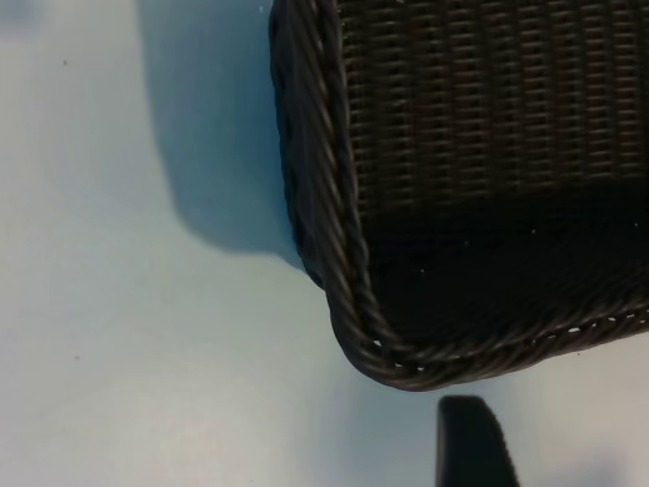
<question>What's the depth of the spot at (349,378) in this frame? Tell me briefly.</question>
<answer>About 21.3 cm.</answer>
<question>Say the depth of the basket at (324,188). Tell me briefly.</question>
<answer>14.7 cm or so.</answer>
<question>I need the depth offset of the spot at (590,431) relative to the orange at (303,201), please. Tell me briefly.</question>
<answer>There isn't an orange in this view.</answer>
